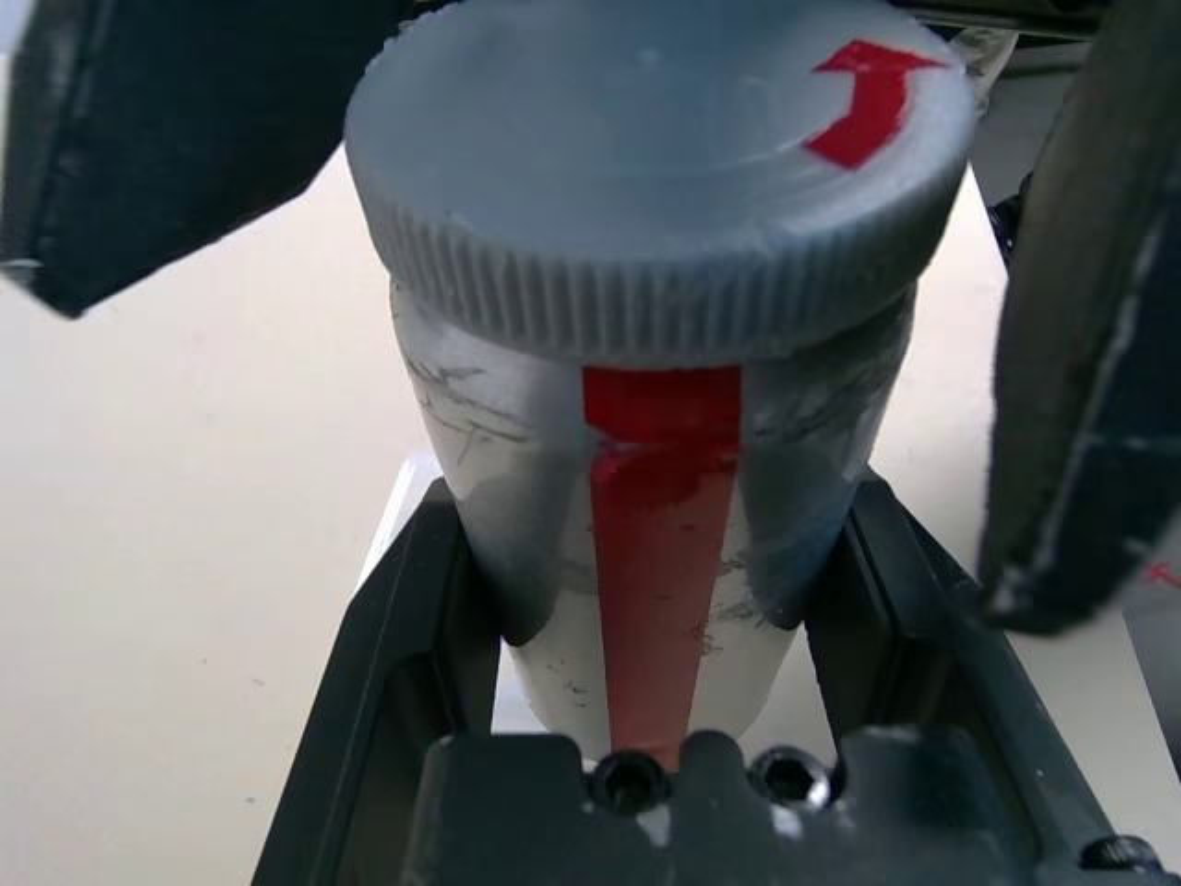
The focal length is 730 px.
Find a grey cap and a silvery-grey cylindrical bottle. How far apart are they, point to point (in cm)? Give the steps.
Grey cap: at (613, 183), depth ≈ 5.1 cm
Silvery-grey cylindrical bottle: at (657, 216), depth ≈ 4.9 cm
Gap across the image ≈ 0.4 cm
Depth gap = 5.1 − 4.9 = 0.2 cm
Total distance = √(gap across the image² + depth gap²) = √(0.4² + 0.2²) = 0.4 cm
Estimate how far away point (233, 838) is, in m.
0.224
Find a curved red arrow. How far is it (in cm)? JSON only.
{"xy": [879, 69], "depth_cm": 5.7}
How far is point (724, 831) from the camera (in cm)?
5.6
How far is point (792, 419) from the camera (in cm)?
6.3
